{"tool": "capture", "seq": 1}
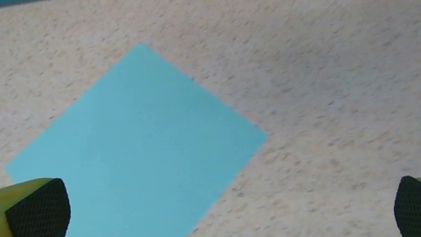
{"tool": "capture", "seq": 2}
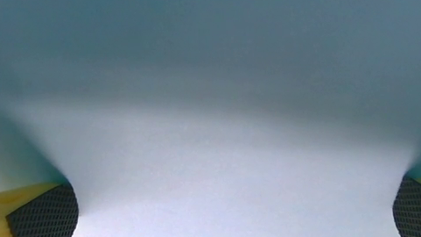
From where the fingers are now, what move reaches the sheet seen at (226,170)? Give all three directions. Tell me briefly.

The sheet seen at (226,170) is 0.2 cm left, 0.9 cm up and 0.1 cm back.

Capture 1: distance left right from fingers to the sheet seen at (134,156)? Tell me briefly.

9.1 cm left, more or less.

